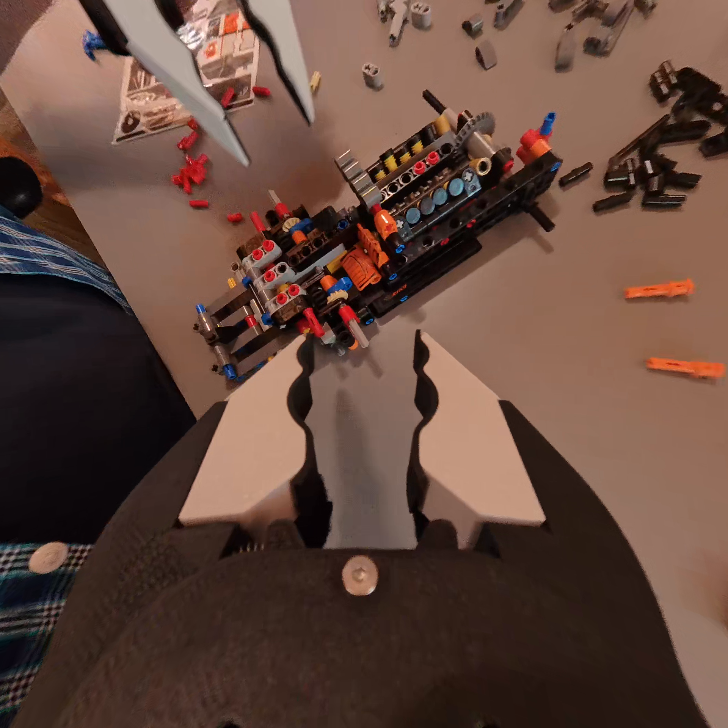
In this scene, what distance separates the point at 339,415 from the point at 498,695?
5.71 inches

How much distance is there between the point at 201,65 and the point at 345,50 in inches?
5.46

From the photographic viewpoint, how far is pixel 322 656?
0.135 ft

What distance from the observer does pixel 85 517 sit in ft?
0.49

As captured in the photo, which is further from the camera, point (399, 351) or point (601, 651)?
point (399, 351)

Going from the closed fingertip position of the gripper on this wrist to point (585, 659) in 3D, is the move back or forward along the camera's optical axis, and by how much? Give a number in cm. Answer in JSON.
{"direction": "back", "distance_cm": 11.1}

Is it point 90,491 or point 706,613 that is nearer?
point 706,613

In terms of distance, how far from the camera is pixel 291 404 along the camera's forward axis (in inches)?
3.61

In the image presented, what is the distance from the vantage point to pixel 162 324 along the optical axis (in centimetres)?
22.8

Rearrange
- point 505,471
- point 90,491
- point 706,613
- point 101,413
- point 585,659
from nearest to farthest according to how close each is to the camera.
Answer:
1. point 585,659
2. point 505,471
3. point 706,613
4. point 90,491
5. point 101,413

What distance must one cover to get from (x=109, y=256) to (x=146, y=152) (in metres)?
0.10

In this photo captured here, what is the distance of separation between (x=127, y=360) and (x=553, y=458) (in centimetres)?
24.9

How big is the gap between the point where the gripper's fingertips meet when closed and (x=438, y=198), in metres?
0.08

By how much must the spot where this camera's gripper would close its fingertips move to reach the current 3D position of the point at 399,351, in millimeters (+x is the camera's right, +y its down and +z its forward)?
(20, 8, 25)

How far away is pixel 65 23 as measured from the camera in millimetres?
349

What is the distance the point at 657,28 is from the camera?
0.569 ft

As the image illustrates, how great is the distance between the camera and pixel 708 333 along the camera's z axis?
0.460 ft

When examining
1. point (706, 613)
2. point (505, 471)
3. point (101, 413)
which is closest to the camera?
point (505, 471)

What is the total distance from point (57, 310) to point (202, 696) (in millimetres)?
243

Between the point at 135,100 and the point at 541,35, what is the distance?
0.34 meters

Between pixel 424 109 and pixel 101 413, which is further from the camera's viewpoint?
pixel 424 109

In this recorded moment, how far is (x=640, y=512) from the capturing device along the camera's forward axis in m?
0.13

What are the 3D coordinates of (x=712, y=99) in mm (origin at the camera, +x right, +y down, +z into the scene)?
(175, -133, 153)

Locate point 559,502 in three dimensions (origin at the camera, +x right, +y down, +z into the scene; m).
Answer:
(0.041, 0.029, 0.065)

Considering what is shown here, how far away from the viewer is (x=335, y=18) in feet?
0.79

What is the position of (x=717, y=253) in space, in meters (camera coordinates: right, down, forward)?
(0.168, -0.053, 0.145)

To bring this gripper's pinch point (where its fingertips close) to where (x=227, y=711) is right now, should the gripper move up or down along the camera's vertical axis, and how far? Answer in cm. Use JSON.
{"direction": "down", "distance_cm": 5.7}
